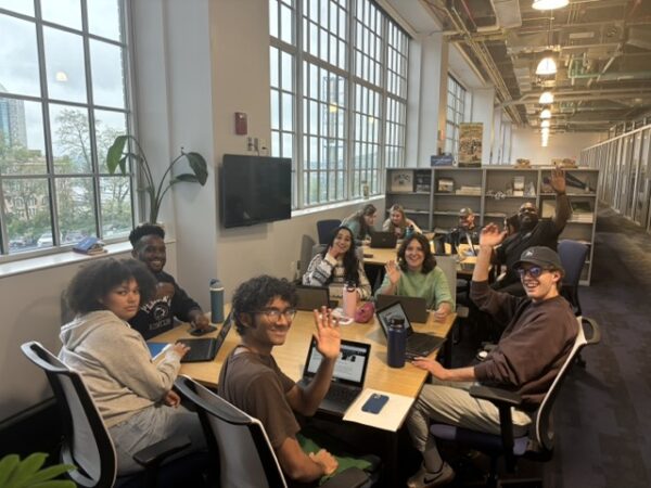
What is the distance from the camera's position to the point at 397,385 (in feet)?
6.18

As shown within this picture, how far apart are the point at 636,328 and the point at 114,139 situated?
515 cm

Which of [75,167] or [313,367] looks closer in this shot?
[313,367]

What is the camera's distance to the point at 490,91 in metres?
13.0

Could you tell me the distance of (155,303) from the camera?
8.96ft

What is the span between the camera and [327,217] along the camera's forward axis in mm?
5914

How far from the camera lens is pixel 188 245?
3.77m

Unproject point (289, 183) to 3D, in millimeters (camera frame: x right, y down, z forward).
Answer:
(-350, -580, 4516)

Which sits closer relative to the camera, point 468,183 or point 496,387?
point 496,387

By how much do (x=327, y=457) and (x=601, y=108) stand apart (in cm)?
1500

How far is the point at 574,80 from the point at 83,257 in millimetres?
10219

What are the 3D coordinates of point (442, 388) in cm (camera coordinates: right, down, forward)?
(55, 68, 221)

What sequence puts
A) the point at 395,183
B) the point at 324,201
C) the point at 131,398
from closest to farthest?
the point at 131,398
the point at 324,201
the point at 395,183

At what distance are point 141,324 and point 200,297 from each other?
1.17m

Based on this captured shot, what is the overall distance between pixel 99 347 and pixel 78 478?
0.48 meters

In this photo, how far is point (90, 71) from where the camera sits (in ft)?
10.5

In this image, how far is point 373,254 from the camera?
15.5 feet

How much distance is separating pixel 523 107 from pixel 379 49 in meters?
9.60

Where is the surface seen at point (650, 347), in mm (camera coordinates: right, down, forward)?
(2950, 941, 4254)

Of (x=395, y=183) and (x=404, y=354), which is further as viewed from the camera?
(x=395, y=183)

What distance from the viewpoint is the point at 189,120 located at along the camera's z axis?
11.8 ft

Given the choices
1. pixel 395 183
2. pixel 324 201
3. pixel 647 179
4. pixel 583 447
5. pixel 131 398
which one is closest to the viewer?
pixel 131 398

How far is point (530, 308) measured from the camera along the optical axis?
2.13 meters
